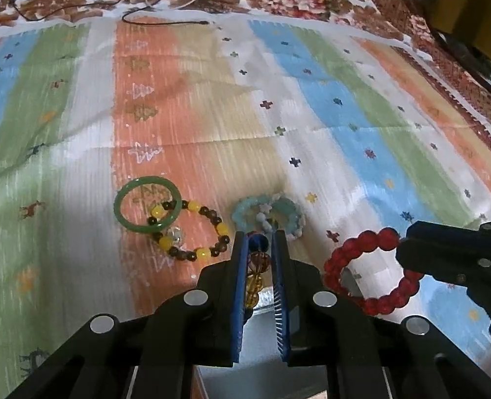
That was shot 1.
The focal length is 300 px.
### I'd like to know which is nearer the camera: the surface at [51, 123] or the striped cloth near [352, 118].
The surface at [51, 123].

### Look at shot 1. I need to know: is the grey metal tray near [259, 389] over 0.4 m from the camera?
No.

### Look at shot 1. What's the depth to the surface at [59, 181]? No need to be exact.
Approximately 0.30 m.

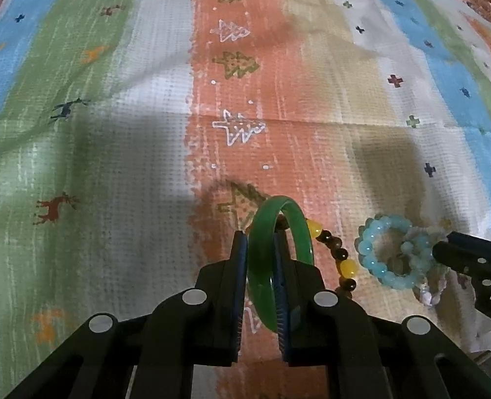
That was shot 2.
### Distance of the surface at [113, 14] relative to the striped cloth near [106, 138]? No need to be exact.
Approximately 0.18 m.

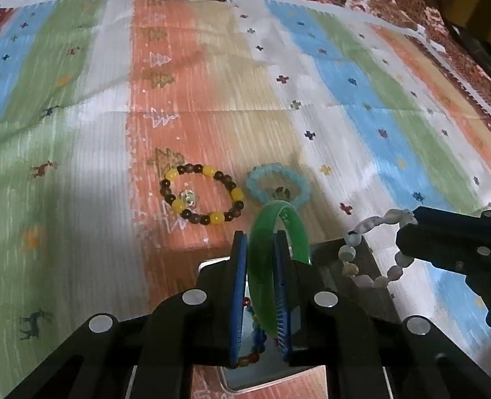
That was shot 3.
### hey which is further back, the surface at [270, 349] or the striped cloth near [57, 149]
The striped cloth near [57, 149].

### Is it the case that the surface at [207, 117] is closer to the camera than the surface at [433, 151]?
Yes.

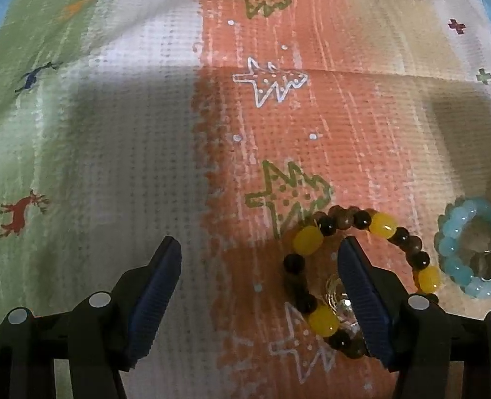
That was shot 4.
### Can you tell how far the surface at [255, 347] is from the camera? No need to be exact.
Approximately 0.12 m.

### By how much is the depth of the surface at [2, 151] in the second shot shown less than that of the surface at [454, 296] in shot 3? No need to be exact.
0.11 m.

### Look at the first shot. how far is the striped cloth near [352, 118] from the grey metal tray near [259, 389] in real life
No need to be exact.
Approximately 0.44 m.

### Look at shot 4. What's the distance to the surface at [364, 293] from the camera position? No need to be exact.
Approximately 0.09 m.

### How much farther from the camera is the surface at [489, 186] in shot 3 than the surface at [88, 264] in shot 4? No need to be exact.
0.32 m.

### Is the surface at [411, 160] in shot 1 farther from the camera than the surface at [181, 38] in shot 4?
Yes.

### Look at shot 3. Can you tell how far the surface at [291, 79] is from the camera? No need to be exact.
Approximately 0.45 m.

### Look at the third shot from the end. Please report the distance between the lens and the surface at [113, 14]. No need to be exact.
Approximately 0.27 m.

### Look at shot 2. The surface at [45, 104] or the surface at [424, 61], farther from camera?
The surface at [424, 61].

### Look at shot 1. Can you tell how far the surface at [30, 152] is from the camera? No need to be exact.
Approximately 0.30 m.

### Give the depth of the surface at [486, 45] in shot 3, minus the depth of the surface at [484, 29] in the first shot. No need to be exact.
0.13 m.

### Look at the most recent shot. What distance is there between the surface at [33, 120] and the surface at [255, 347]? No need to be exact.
Approximately 0.17 m.

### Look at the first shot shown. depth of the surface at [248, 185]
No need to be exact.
Approximately 0.36 m.

